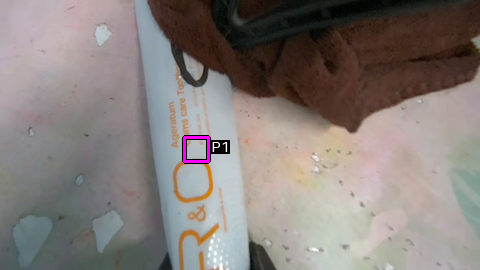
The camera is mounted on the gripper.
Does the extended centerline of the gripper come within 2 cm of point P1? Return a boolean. False
